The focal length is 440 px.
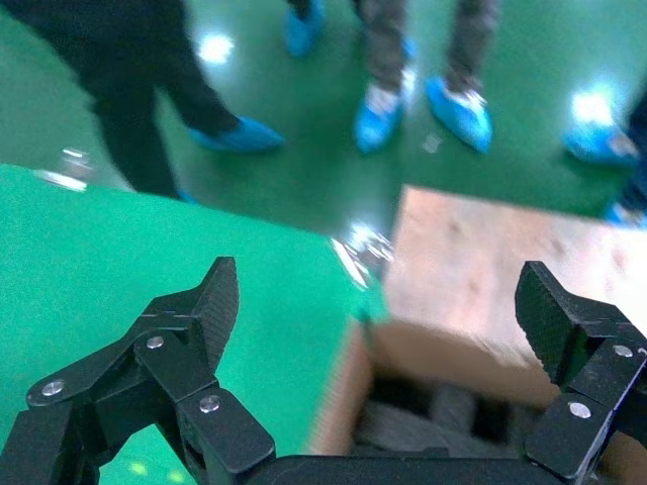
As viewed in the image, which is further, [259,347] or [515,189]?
[515,189]

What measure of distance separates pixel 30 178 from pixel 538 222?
38.71 inches

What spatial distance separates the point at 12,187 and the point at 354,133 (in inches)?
38.47

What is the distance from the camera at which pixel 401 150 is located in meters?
1.366

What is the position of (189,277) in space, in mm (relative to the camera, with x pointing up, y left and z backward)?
(-43, 164, -556)

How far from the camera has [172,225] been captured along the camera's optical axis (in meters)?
0.580

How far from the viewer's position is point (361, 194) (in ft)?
4.389

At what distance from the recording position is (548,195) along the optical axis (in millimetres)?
1233

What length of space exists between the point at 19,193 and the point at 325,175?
869 millimetres

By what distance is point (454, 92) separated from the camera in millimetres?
1283

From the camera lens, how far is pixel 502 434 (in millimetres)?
436

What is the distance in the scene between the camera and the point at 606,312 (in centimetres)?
11.2

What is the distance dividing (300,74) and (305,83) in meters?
0.044

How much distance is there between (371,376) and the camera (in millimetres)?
491

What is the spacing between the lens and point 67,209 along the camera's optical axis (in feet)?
2.026

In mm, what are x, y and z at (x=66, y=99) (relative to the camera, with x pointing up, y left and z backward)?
(525, 942, -1678)

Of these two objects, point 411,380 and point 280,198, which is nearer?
point 411,380

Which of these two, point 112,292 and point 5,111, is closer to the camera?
point 112,292

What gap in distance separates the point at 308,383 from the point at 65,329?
0.314 m

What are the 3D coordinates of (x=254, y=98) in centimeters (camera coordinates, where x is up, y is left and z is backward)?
(49.3, 23.4, -153.2)

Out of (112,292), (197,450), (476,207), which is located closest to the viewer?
(197,450)

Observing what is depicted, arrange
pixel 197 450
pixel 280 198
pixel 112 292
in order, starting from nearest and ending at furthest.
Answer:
pixel 197 450 → pixel 112 292 → pixel 280 198

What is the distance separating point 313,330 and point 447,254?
60.0cm
